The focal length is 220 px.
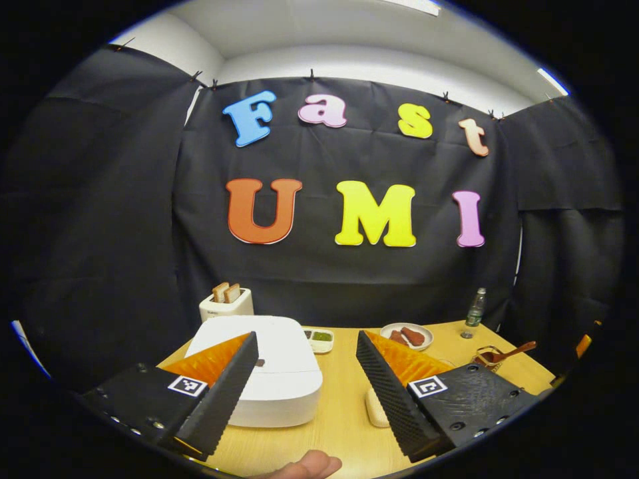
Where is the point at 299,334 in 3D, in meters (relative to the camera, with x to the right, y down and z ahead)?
(-0.043, 0.241, 0.427)

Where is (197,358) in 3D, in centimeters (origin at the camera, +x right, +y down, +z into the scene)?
(-7.0, 7.8, 8.8)

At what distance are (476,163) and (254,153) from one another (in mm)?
1152

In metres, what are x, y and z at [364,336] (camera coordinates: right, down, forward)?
(0.032, 0.077, 0.132)

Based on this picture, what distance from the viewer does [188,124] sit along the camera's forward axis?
2.587 ft

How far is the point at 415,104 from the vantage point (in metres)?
0.85

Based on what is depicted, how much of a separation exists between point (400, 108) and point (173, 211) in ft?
4.19

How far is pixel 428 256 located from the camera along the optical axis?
886mm

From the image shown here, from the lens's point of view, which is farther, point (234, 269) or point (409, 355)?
point (234, 269)

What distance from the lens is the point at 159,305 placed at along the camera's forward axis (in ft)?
2.37

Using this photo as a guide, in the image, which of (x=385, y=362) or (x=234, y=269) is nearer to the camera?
(x=385, y=362)

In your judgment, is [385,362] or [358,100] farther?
[358,100]

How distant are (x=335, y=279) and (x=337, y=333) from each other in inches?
10.47

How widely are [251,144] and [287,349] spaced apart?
3.089 feet

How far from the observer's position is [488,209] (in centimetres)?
85.2

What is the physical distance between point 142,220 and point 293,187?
68.3cm

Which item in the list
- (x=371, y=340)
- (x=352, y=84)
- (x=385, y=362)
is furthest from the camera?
(x=352, y=84)

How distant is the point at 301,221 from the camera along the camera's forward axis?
0.90 metres

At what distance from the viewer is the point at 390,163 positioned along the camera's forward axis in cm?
89.8

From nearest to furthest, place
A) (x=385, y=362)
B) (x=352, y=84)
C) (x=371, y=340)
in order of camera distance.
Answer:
(x=385, y=362) → (x=371, y=340) → (x=352, y=84)

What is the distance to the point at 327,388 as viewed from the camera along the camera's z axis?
1.395 ft

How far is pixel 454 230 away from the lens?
866mm

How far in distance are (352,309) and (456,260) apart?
0.57 metres
